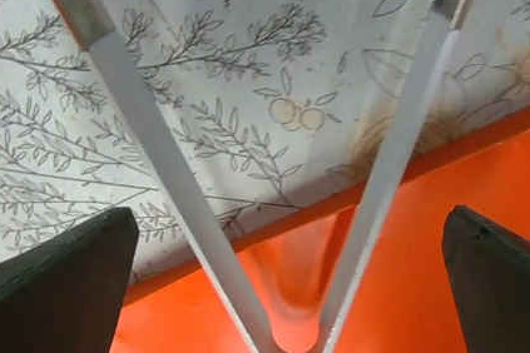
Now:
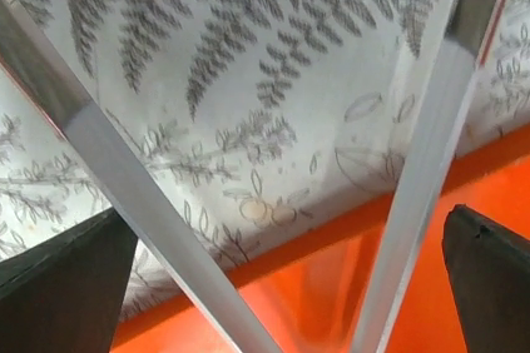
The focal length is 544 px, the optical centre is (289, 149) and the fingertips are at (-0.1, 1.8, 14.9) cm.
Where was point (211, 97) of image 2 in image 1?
out of view
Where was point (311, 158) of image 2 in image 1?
[340, 57]
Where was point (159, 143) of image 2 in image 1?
[195, 34]
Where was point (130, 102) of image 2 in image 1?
out of view
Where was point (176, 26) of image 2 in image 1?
out of view
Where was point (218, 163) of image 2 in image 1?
[250, 57]
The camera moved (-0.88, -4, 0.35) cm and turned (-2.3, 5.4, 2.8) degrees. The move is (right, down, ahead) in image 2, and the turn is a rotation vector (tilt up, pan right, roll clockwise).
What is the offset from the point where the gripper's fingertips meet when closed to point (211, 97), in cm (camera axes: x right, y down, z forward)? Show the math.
Match in image 1: out of view, so can't triangulate
Depth by eye ~ 15.7 cm
Right of the camera = (x - centre x) * depth / focal length = (211 - 289) * 15.7 / 544 = -2.3 cm
Down from the camera = (y - centre y) * depth / focal length = (97 - 149) * 15.7 / 544 = -1.5 cm
Offset = (right, down, depth) - fingertips = (-2.3, -1.5, 15.7) - (-0.1, 1.8, 14.9) = (-2.2, -3.3, 0.8) cm
If I closed now, would that point be between the fingertips? no
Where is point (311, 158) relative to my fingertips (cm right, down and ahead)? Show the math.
Match in image 1: (340, 57)
Lens distortion: small
Corrected for the turn = (340, 57) rotated by (2.3, -5.4, -2.8) degrees = (284, 34)
Parallax in y = 34 - 158 = -124 px
Pixels from centre = 34 - 149 = -115 px
Depth = (focal length * move down - pixels from centre * move ahead) / parallax = (544 * (-4) - (-115) * 0.35) / (-124) = (-2176 - (-40.25)) / (-124) = -2135.75 / (-124) = 17.2 cm
Right of the camera = (x - centre x) * depth / focal length = (311 - 289) * 17.2 / 544 = 0.7 cm
Down from the camera = (y - centre y) * depth / focal length = (158 - 149) * 17.2 / 544 = 0.3 cm
Offset = (right, down, depth) - fingertips = (0.7, 0.3, 17.2) - (-0.1, 1.8, 14.9) = (0.8, -1.5, 2.3) cm
If I closed now, would that point be between the fingertips? no
